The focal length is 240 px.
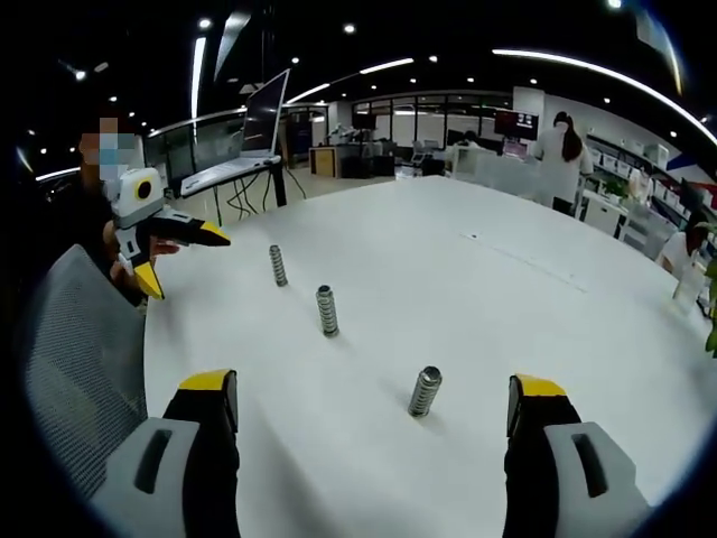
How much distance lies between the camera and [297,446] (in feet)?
0.45

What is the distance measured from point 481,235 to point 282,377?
1.452 ft

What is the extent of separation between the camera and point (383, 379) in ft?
0.63

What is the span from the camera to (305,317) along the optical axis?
260mm

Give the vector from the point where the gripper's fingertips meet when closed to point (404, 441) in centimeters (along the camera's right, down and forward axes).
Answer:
(2.3, 6.2, 1.7)

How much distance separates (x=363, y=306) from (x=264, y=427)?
6.77 inches

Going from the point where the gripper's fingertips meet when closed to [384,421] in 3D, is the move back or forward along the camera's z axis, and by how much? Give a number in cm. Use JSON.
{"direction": "forward", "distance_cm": 3.2}

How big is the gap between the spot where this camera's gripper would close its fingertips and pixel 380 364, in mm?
84

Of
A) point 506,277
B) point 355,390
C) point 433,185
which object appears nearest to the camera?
point 355,390

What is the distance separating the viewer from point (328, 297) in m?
0.21

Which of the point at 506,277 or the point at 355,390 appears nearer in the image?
the point at 355,390

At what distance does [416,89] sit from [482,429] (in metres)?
6.88

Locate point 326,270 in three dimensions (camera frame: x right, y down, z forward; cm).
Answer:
(-6.0, -0.4, 34.4)

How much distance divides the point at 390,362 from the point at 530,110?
572.5 cm

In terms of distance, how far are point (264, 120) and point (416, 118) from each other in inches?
246.88

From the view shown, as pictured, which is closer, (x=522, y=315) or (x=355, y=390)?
(x=355, y=390)

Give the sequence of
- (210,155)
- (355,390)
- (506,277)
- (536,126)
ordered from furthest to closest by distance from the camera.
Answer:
1. (210,155)
2. (536,126)
3. (506,277)
4. (355,390)

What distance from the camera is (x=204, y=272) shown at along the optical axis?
1.132 feet

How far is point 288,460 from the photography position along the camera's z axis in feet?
0.41

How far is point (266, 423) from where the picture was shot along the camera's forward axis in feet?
0.49

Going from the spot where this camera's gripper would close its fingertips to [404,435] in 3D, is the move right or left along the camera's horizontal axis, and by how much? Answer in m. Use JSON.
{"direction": "right", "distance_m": 0.024}

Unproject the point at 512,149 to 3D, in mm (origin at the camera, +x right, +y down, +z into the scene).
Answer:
(1982, -1696, 2481)

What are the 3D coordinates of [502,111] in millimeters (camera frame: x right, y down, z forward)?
(1816, -2184, 2256)

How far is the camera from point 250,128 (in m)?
0.60

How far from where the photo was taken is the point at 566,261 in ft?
1.19

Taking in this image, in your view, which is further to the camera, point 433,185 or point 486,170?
point 486,170

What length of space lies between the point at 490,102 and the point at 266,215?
20.116 feet
